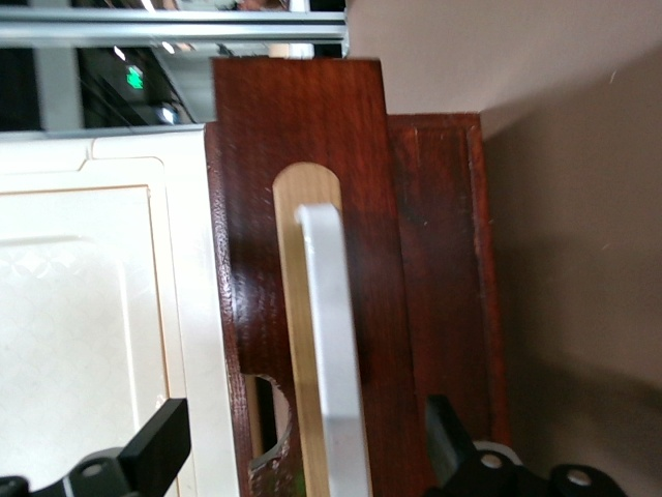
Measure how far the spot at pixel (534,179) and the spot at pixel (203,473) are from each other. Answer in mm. 295
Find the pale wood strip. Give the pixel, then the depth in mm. (293,312), 168 millimetres
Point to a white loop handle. (331,342)
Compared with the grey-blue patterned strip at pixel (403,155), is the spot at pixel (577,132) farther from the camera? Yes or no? No grey-blue patterned strip in view
